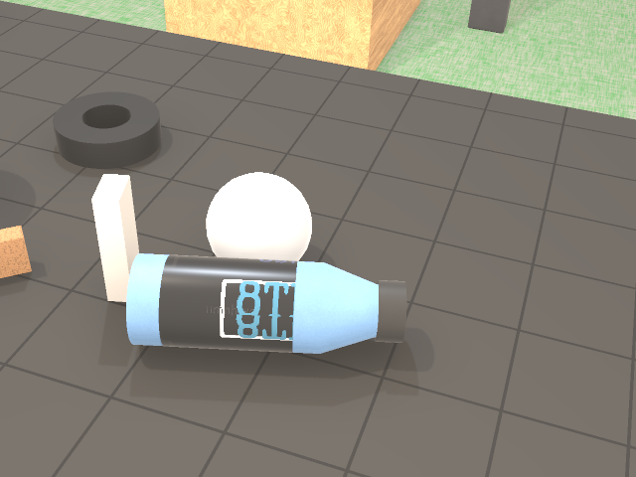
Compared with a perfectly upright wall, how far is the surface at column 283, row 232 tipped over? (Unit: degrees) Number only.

26

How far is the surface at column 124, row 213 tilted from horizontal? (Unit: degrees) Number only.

89

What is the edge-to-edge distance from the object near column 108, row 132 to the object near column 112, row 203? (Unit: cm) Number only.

10.8

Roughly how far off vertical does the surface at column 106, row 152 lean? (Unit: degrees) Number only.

0

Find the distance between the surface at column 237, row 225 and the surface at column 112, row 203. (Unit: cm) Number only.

6.2

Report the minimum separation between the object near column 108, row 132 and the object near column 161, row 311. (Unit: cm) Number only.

13.4

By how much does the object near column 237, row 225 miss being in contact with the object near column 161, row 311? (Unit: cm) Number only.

0.6

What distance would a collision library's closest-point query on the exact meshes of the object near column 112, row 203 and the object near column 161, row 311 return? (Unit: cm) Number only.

0.9

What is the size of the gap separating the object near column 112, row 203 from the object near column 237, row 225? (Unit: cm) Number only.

3.6

